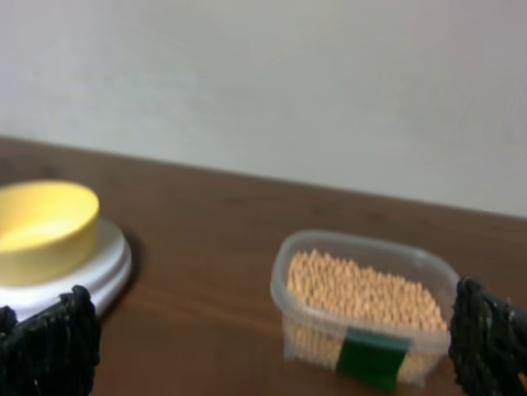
end effector centering move for the green label (millimetres; positive means right and up) = [78, -146]
the pale yellow bowl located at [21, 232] left or right of hand = left
TCP to the pale yellow bowl along tool axis (millimetres) = 230
forward gripper travel left to the green label (millimetres) = 121
